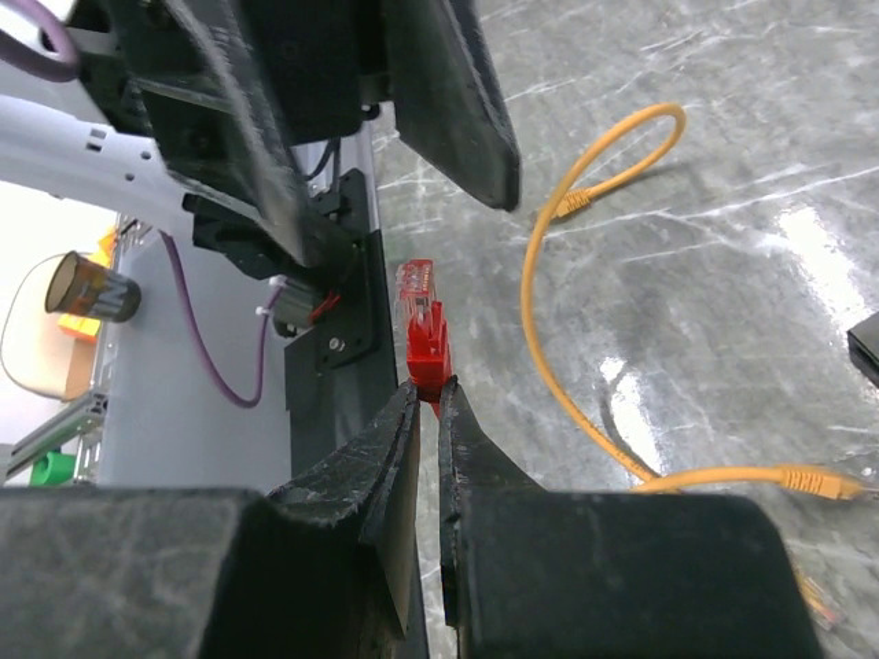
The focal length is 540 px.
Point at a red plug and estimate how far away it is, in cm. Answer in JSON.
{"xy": [429, 356], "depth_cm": 13.3}
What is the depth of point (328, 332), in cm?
47.1
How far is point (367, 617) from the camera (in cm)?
6.7
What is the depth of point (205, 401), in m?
0.574
